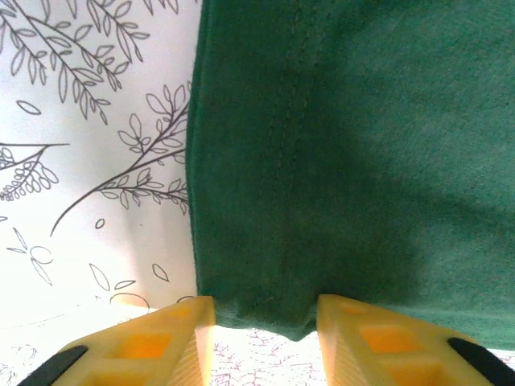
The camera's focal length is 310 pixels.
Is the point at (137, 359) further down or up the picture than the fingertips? down
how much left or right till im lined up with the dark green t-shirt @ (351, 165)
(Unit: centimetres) right 2
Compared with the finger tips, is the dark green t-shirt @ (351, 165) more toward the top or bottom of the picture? top
